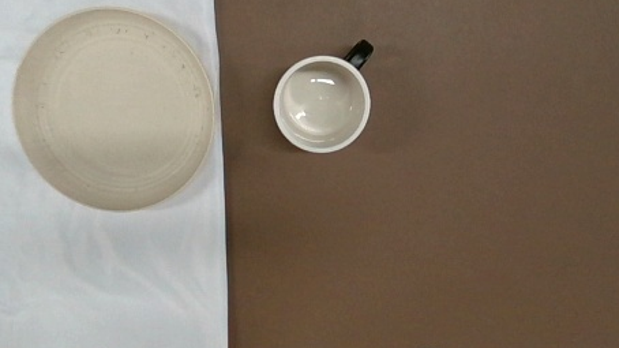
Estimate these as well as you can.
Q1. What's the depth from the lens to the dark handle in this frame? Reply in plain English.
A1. From the lens, the dark handle is about 57.2 centimeters away.

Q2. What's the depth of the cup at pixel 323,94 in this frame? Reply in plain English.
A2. From the lens, the cup at pixel 323,94 is about 60.5 centimeters away.

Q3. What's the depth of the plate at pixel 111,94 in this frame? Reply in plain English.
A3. From the lens, the plate at pixel 111,94 is about 60.0 centimeters away.

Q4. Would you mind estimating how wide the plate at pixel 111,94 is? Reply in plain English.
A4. The physical width of the plate at pixel 111,94 comes out to 22.5 centimeters.

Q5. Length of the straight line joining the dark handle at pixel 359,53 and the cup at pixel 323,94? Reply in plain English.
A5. The dark handle at pixel 359,53 and the cup at pixel 323,94 sit about 6.3 centimeters from each other.

